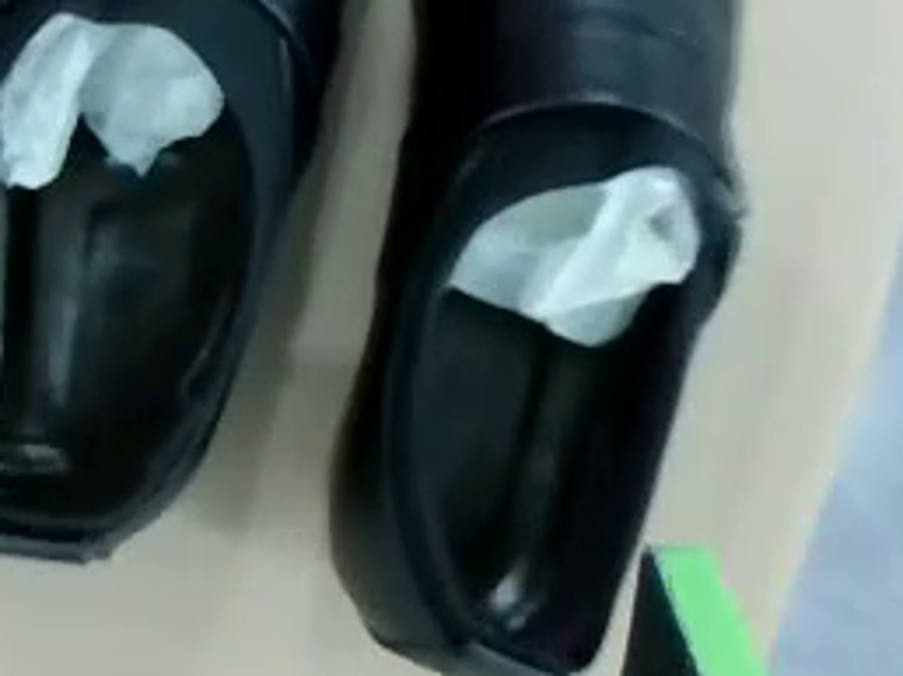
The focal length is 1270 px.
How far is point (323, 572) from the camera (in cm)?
33.8
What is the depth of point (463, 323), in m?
0.297
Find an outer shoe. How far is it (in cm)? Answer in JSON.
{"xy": [565, 162], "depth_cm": 23.8}
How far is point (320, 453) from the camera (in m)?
0.336
